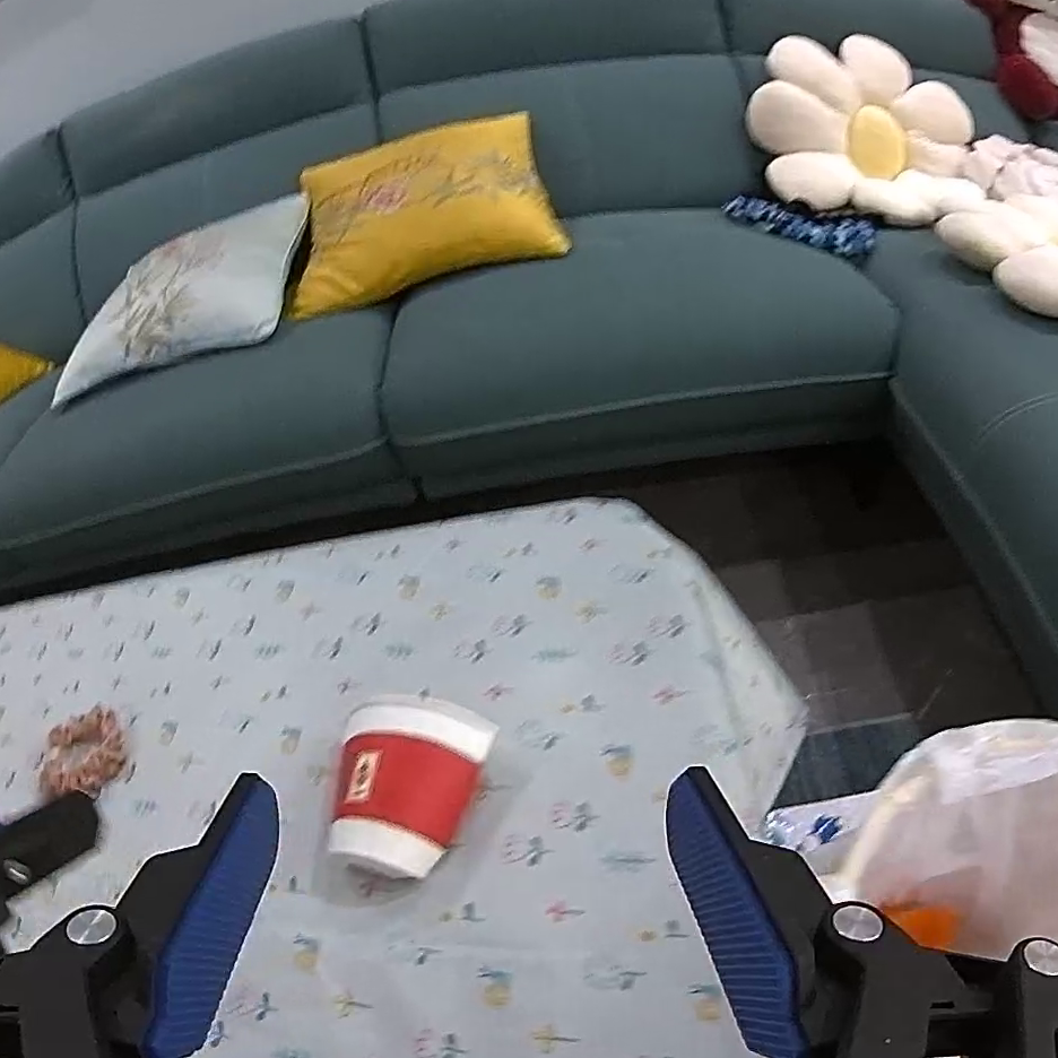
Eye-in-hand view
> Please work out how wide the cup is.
About 7.3 cm.
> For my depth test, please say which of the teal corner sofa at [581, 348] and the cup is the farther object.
The teal corner sofa is the more distant one.
